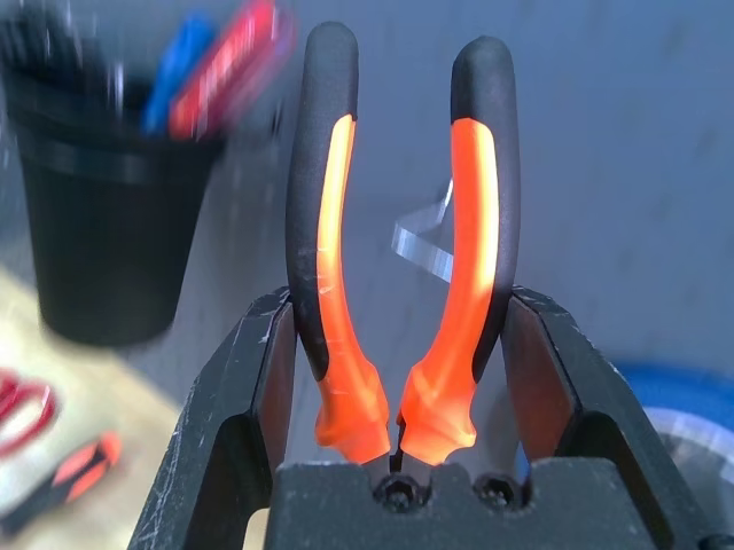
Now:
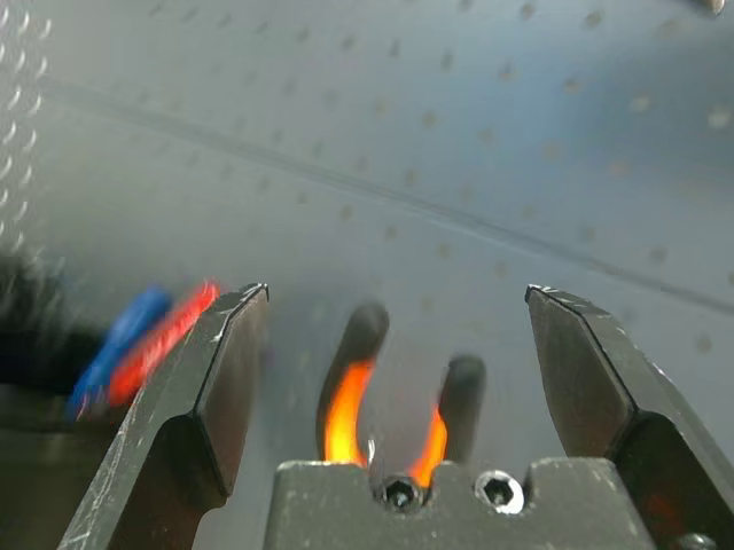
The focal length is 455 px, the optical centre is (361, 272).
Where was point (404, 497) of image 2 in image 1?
on the gripper
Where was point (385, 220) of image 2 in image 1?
out of view
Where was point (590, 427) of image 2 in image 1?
on the gripper
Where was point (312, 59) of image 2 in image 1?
out of view
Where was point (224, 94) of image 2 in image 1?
out of view
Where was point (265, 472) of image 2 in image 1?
hidden
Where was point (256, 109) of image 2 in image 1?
out of view
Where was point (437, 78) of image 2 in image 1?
out of view
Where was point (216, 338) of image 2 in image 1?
on the gripper
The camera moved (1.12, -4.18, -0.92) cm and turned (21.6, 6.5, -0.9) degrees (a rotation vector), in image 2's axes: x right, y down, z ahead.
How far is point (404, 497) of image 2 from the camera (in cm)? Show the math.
In image 1: it moves with the camera, so can't triangulate
Depth ≈ 5.9 cm
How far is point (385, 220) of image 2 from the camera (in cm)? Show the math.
In image 1: out of view, so can't triangulate
Depth ≈ 20.6 cm
